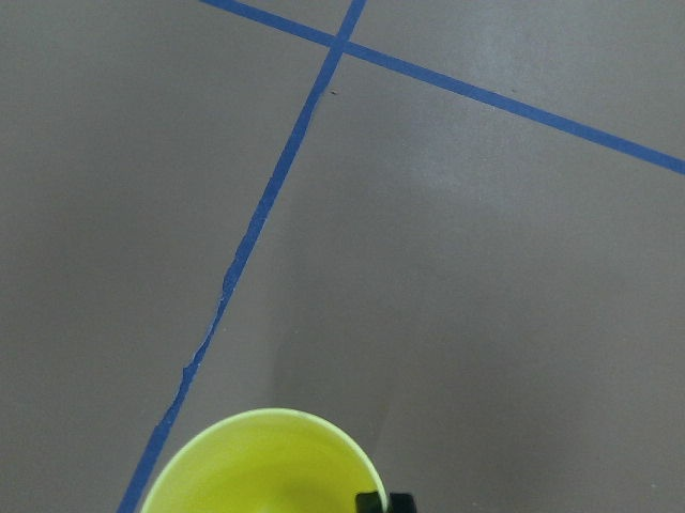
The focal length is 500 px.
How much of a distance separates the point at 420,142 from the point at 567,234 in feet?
0.400

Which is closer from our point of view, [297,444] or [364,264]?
[297,444]

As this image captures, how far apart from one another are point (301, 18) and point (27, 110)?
8.39 inches

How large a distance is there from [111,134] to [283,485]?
10.68 inches

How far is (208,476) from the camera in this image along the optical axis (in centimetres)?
20.6

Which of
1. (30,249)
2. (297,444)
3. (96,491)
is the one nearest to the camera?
(297,444)

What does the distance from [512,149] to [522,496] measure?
23.5cm

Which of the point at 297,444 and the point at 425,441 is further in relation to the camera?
the point at 425,441

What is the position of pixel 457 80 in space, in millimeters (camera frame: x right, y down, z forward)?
(86, -130, 367)

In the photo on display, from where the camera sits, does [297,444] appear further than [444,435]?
No

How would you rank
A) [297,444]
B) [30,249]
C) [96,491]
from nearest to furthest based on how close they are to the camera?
1. [297,444]
2. [96,491]
3. [30,249]

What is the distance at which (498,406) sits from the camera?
1.067 ft

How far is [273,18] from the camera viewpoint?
376mm

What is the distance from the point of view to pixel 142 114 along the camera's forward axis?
1.185 ft

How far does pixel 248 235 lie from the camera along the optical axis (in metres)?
0.345

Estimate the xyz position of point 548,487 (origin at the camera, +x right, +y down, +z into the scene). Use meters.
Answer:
(0.133, 0.149, 0.316)

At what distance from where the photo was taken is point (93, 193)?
35.0 cm

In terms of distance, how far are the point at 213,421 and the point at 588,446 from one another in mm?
244

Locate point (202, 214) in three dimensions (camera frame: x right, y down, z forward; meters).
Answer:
(-0.097, -0.029, 0.348)

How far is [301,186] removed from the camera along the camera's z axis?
35.2cm

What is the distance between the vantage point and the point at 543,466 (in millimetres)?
319

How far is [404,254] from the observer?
1.126 ft

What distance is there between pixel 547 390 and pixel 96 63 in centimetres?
39.6
